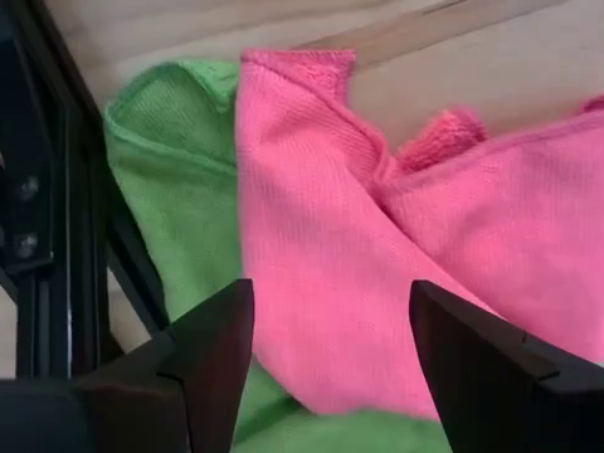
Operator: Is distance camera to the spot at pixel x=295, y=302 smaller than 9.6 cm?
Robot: No.
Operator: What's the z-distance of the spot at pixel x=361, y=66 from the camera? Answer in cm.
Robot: 16.9 cm.
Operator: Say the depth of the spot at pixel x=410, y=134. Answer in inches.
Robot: It's about 7.2 in away.
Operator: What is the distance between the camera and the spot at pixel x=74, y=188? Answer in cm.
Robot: About 14.5 cm from the camera.
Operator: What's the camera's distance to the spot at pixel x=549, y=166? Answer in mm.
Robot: 167 mm from the camera.
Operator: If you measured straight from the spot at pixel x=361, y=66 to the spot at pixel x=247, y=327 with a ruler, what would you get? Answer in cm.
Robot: 12.3 cm or so.
